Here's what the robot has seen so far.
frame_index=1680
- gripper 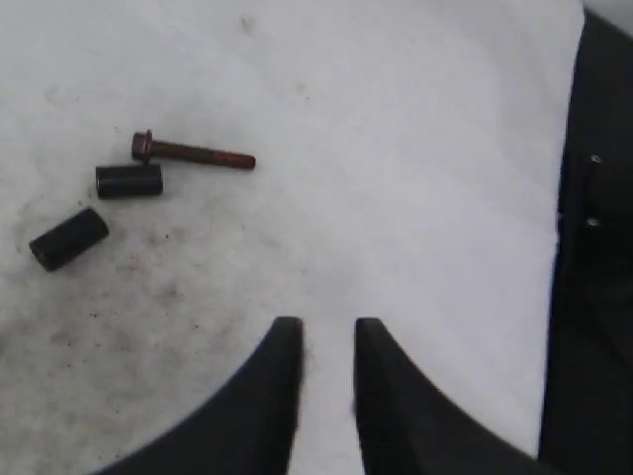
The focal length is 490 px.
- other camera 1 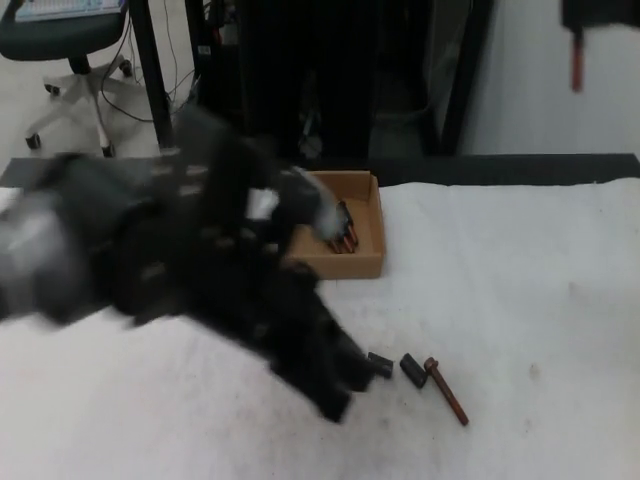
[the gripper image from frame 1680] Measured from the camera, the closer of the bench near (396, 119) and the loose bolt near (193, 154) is the loose bolt.
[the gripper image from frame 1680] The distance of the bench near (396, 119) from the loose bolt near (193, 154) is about 0.162 m.
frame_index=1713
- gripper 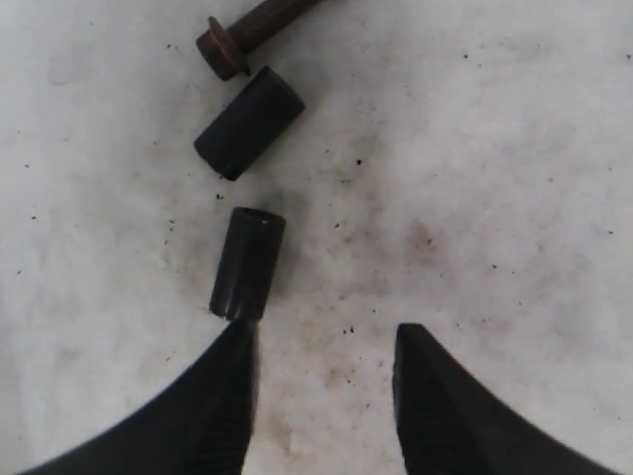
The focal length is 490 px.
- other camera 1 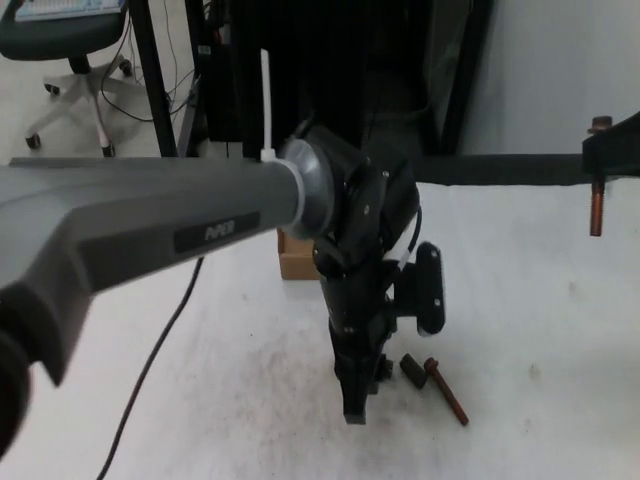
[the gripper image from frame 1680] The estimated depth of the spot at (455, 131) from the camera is 0.390 m.
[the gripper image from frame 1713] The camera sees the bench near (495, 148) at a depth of 0.152 m.
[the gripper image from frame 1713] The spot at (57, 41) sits 0.166 m from the camera.
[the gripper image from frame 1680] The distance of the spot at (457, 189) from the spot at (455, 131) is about 0.055 m.
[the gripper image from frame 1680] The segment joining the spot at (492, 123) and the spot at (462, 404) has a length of 0.231 m.
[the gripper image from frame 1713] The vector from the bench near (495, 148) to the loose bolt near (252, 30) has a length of 0.083 m.
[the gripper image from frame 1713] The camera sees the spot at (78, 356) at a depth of 0.177 m.
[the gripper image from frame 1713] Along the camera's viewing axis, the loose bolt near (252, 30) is 0.148 m out.
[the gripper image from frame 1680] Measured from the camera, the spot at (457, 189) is 0.364 m away.
